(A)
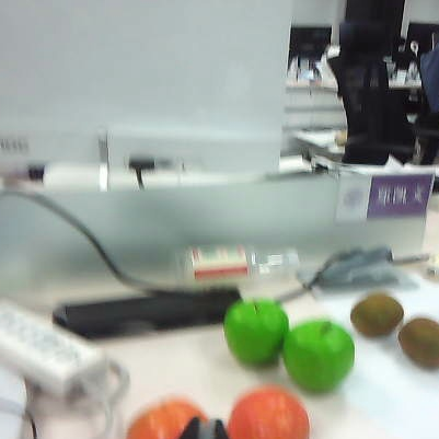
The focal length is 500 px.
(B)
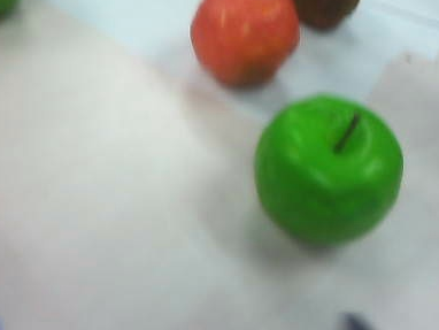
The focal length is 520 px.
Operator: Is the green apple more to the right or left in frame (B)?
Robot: right
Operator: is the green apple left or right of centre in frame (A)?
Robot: right
